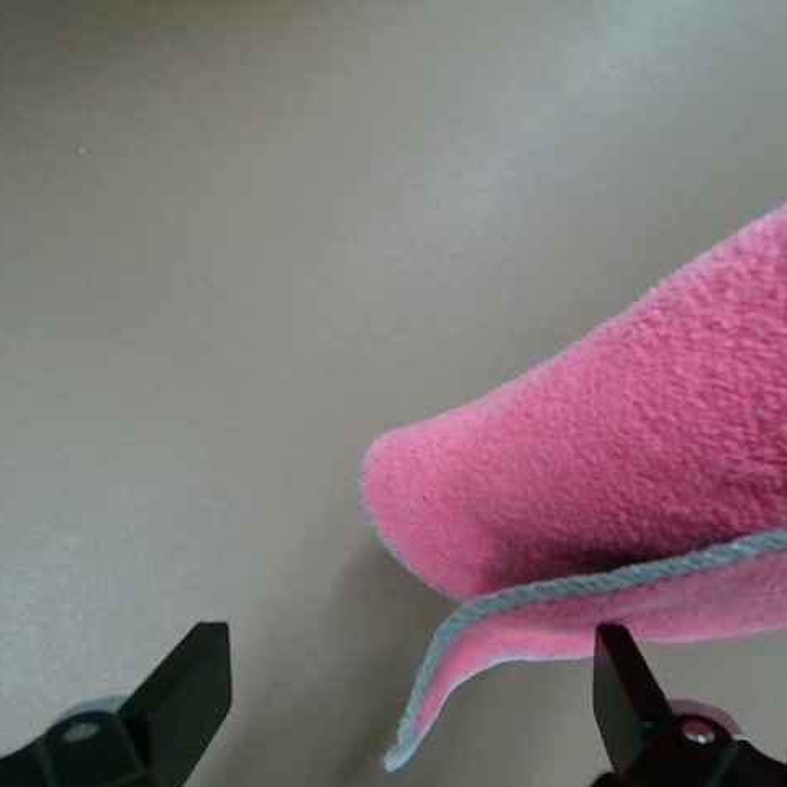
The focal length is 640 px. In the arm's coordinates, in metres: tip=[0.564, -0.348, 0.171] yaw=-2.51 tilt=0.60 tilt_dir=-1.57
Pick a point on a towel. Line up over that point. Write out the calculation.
Towel: pixel (738, 463)
Spot straight below the gripper: (303, 651)
Offset right in the image ≈ 0.052 m
Offset up in the image ≈ 0.034 m
Image right, in the arm's axes = (cos(yaw), sin(yaw)) = (cos(-2.51), sin(-2.51)) = (-0.807, -0.590)
Image up, in the arm's axes = (-sin(yaw), cos(yaw)) = (0.590, -0.807)
Move = offset right × image right + offset up × image up = 0.052 × (-0.807, -0.590) + 0.034 × (0.590, -0.807) = (-0.022, -0.058) m
Goal = tip + move = (0.564, -0.348) + (-0.022, -0.058) = (0.542, -0.406) m
Distance to move = √((-0.022)² + (-0.058)²) = 0.062 m
Lined up before the move (within 0.02 m)? 0.062 ≥ 0.02, so no
